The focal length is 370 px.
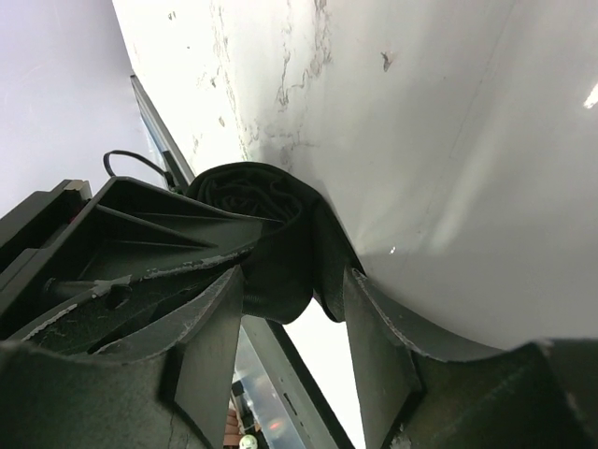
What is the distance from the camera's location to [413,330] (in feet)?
0.28

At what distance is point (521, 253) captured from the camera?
78 mm

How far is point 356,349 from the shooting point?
12.0 cm

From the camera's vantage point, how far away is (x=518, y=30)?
0.207 ft

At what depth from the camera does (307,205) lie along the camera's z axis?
157 mm

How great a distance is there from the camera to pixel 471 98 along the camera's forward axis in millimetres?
76

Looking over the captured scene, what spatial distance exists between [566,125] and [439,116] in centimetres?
2.8

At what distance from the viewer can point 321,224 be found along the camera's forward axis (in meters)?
0.15

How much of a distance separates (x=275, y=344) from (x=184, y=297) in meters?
0.21

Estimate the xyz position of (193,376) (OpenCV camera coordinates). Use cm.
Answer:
(-2.3, 3.3, 8.0)

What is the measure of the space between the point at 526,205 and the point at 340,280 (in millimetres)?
89

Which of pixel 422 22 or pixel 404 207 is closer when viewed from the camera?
pixel 422 22

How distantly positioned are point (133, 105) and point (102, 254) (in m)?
0.63

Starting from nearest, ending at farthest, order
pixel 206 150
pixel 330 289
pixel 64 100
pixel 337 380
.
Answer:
pixel 330 289, pixel 337 380, pixel 206 150, pixel 64 100

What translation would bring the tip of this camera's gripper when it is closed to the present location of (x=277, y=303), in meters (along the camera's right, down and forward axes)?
(-0.007, 0.015, 0.019)

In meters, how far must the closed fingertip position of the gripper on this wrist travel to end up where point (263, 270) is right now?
0.01

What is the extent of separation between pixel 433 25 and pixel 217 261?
0.11m

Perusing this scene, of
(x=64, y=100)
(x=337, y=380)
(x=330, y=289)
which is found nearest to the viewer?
(x=330, y=289)

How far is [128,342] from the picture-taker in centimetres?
7.8

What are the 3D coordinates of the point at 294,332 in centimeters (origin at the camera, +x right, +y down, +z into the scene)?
(-0.2, 8.0, 27.3)

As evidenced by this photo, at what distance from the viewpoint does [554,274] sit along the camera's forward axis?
73 millimetres

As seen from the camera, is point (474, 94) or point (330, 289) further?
point (330, 289)

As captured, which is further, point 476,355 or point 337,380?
point 337,380

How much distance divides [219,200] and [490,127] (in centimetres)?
13.4

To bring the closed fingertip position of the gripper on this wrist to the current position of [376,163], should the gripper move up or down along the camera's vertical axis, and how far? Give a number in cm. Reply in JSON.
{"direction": "up", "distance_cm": 4.0}

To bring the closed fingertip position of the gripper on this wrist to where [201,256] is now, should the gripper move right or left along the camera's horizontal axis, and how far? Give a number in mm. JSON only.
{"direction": "left", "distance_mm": 36}

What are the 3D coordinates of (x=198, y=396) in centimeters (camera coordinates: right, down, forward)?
(-2.3, 3.9, 8.3)
